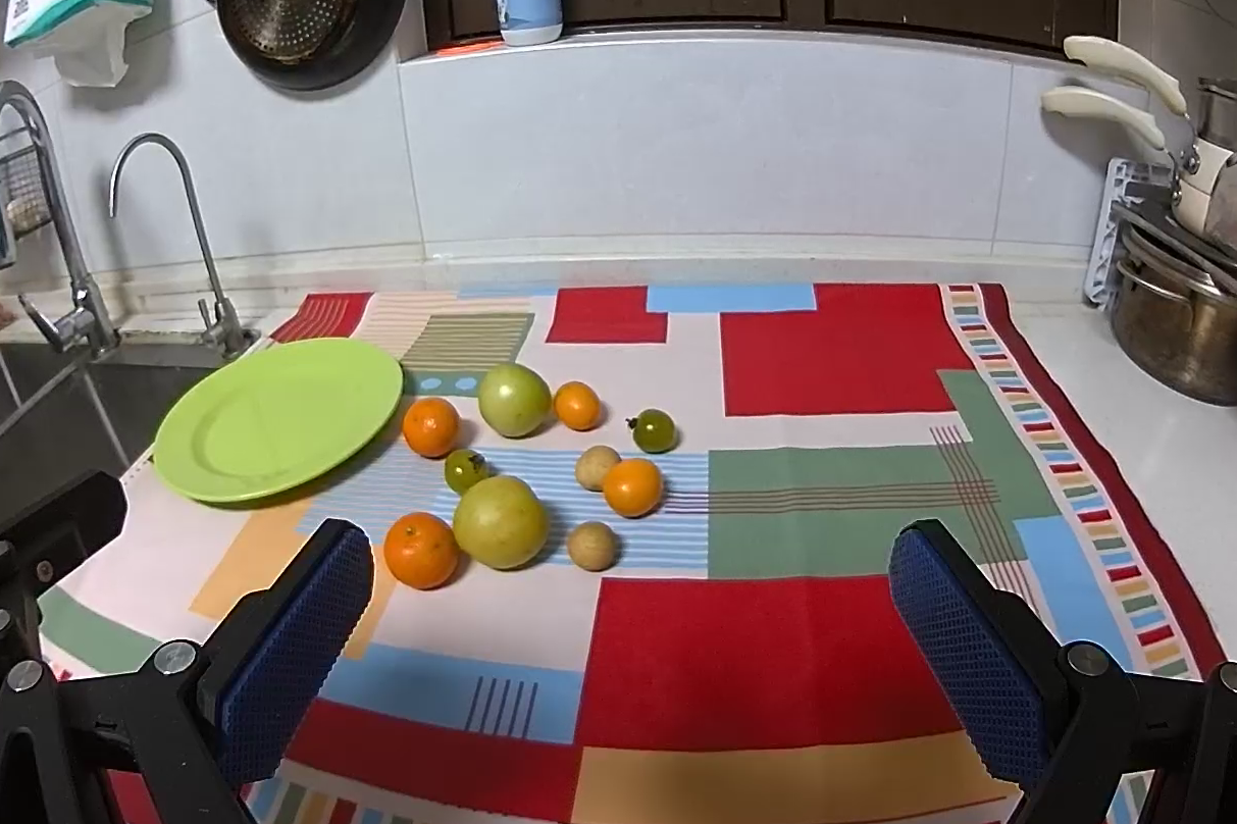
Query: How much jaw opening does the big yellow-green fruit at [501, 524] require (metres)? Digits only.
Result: 0.049
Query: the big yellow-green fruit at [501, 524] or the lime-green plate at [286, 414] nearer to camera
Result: big yellow-green fruit
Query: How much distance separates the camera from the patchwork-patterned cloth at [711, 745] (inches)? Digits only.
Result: 9.0
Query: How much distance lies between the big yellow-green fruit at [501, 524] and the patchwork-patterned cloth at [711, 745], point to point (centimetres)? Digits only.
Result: 15.2
